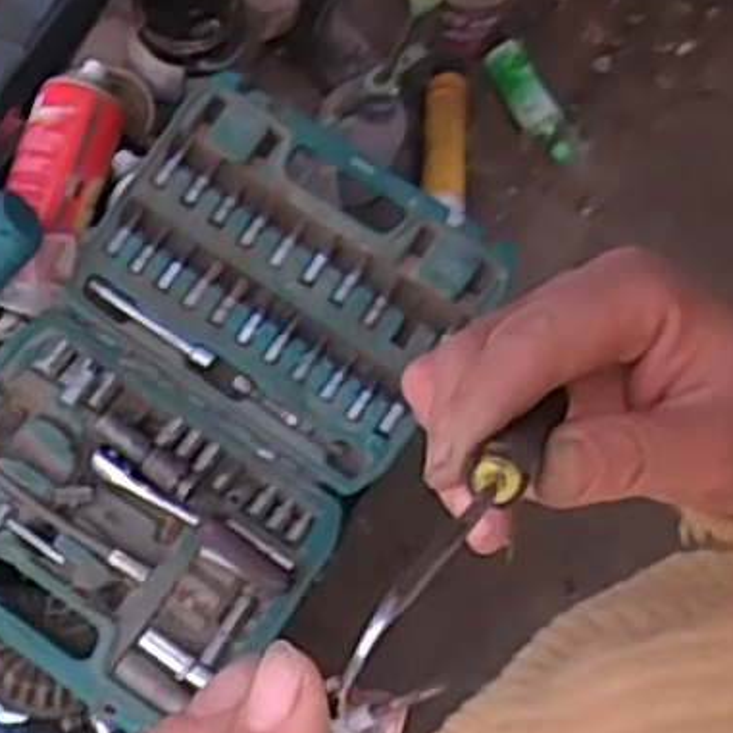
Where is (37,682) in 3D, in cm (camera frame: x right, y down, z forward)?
(-19.3, 18.7, 65.6)

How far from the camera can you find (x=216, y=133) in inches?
30.32

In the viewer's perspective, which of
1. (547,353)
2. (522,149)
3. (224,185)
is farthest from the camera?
(522,149)

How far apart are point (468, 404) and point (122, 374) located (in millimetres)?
505

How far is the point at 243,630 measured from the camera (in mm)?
695

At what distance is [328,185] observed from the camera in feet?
2.644

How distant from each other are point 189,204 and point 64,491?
8.25 inches

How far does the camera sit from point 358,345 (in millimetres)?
758

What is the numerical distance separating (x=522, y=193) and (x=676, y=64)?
15.99 inches

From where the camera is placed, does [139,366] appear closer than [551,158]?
Yes

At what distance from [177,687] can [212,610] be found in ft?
0.185

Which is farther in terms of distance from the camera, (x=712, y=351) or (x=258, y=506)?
(x=258, y=506)

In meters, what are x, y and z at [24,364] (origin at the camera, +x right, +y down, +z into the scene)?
(-0.222, -0.001, 0.725)

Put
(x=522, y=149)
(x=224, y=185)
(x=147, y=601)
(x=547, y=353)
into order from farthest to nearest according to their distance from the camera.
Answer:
(x=522, y=149)
(x=224, y=185)
(x=147, y=601)
(x=547, y=353)

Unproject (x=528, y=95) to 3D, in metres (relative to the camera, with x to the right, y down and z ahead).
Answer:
(0.241, -0.414, 1.827)

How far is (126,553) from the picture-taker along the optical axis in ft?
2.290

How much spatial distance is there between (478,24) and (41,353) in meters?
1.227

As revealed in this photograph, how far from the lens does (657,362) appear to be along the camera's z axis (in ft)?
0.995

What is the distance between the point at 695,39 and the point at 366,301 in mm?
1495

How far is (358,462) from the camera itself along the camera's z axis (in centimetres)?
74.2

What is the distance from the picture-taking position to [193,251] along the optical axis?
759 mm

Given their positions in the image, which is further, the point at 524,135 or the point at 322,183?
the point at 524,135

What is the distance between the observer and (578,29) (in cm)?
196.8
